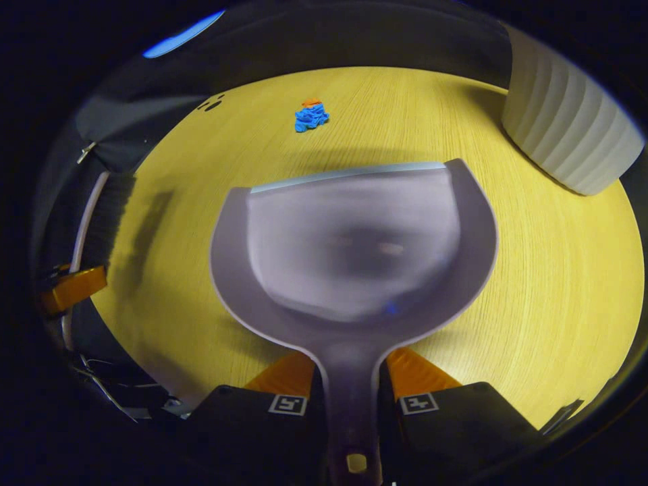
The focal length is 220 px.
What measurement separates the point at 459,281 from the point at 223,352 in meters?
0.210

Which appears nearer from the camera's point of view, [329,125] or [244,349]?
[244,349]

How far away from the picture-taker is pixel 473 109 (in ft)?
0.652

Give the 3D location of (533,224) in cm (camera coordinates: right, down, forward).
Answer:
(19.0, -2.2, 12.7)

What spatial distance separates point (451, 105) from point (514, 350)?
0.345 metres

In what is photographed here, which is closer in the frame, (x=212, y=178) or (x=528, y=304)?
(x=528, y=304)

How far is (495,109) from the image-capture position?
0.192 meters

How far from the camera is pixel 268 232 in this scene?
18.3 cm

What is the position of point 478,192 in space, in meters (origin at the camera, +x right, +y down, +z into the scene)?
(0.111, -0.043, 0.123)

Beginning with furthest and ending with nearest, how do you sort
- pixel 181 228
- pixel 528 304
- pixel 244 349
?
pixel 181 228 → pixel 244 349 → pixel 528 304

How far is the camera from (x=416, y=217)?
156 millimetres

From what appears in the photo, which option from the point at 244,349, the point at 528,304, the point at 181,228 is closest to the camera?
the point at 528,304

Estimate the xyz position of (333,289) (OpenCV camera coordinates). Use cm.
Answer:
(0.7, 4.0, 15.7)

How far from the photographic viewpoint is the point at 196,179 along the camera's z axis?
0.260m

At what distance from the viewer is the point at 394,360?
0.321 feet

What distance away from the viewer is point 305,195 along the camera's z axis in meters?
0.182

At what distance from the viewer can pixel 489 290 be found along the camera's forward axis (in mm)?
123

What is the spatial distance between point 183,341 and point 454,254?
0.914ft

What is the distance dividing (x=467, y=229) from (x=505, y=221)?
5.0 cm

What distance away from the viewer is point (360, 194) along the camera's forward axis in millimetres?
170

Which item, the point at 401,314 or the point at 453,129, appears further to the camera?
the point at 453,129

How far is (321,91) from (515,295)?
1.352ft

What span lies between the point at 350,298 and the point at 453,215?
0.359ft
